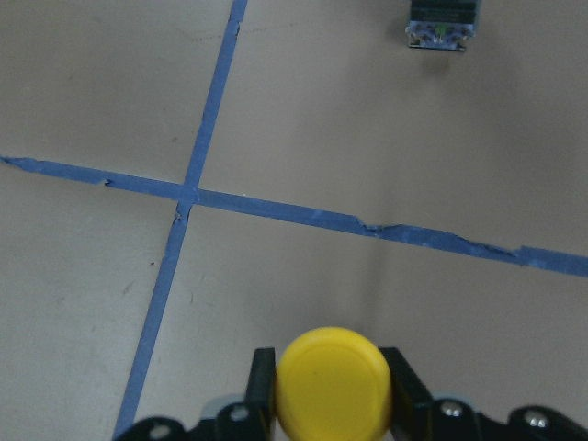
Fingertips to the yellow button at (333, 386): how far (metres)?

0.019 m

